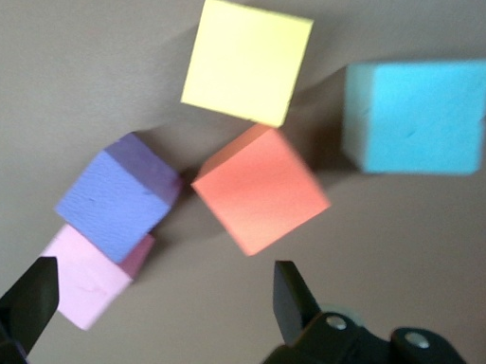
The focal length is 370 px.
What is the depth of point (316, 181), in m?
0.278
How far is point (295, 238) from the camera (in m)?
0.292
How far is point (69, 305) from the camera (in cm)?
26.8
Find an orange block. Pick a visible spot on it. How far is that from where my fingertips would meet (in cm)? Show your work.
Where the fingertips would meet: at (166, 279), depth ≈ 16.4 cm
Orange block: at (257, 184), depth ≈ 22.4 cm
Forward = object depth - fingertip depth = 22.4 - 16.4 = 6.0 cm
Right of the fingertips ≈ 5.2 cm
Down from the fingertips ≈ -3.6 cm
Distance = sqrt(forward^2 + right^2 + down^2) = sqrt(6.0^2 + 5.2^2 + (-3.6)^2) = 8.7 cm
